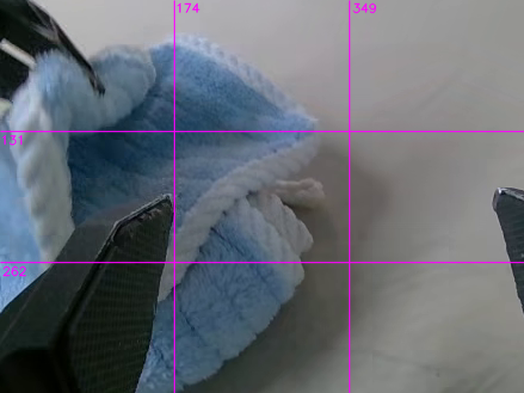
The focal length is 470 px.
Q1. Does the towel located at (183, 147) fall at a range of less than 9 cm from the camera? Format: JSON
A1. {"answer": false}

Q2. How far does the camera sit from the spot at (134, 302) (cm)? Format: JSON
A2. {"answer_cm": 8}

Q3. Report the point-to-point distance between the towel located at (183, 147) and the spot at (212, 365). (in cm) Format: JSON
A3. {"answer_cm": 8}

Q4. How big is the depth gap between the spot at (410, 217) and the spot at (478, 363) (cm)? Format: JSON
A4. {"answer_cm": 5}

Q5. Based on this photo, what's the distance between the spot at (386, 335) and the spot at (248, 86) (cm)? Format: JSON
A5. {"answer_cm": 11}

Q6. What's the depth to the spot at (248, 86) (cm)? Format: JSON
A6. {"answer_cm": 19}

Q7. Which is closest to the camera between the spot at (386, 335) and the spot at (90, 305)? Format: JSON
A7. {"answer": "spot at (90, 305)"}

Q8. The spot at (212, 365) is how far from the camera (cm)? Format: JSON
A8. {"answer_cm": 14}

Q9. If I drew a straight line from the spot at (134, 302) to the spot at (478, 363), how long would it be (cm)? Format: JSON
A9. {"answer_cm": 10}

